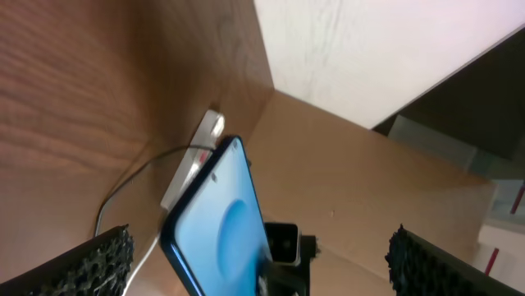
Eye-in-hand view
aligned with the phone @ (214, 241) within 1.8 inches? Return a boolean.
True
